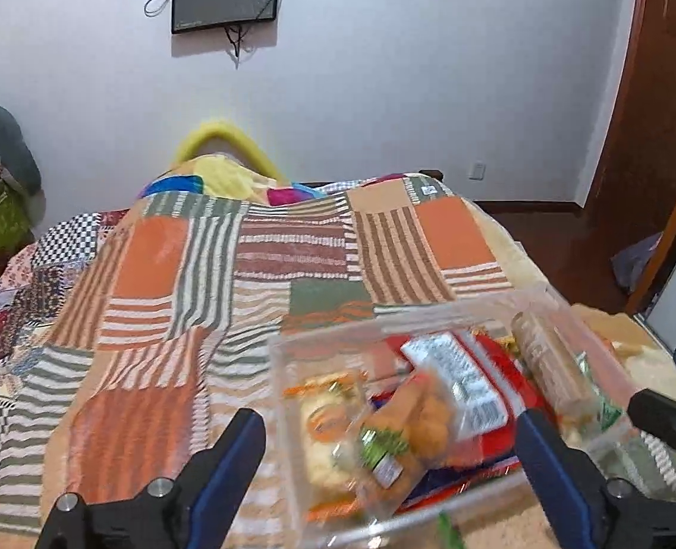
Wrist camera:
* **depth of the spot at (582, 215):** 1.93 m.
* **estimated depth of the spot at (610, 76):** 1.46 m.
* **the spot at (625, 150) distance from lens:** 1.50 m.
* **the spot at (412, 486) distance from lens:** 0.17 m.
